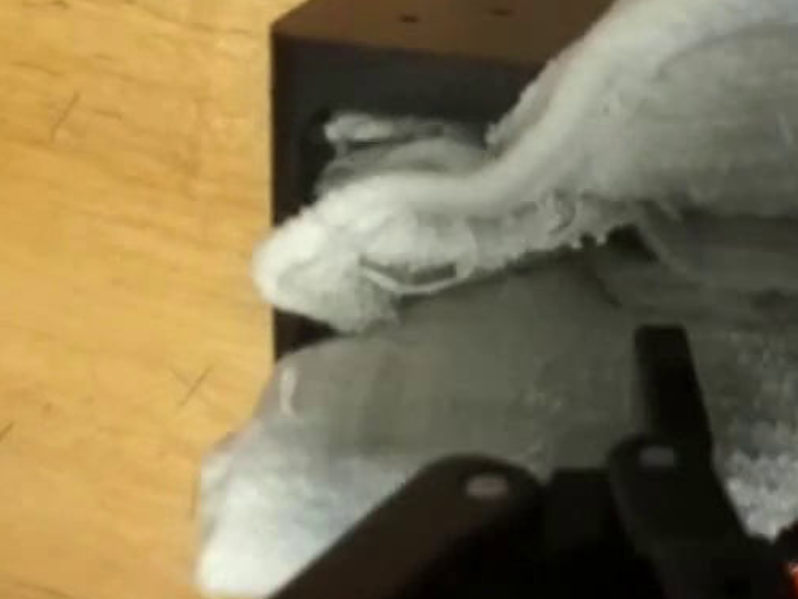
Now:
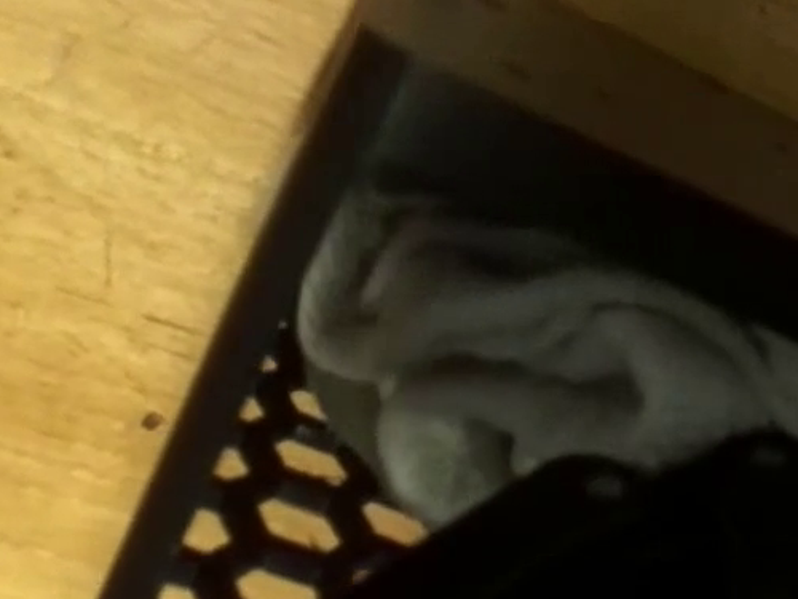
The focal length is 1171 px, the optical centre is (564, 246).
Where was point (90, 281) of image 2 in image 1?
hidden
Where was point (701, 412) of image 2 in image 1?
moved
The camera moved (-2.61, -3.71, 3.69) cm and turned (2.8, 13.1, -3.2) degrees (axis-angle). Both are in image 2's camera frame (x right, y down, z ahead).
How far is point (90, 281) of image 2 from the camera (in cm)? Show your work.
Same point in image 1: hidden, so can't triangulate
Estimated depth ≈ 25.1 cm
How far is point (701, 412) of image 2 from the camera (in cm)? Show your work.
Same point in image 1: it moved, so can't triangulate
Estimated depth ≈ 13.0 cm
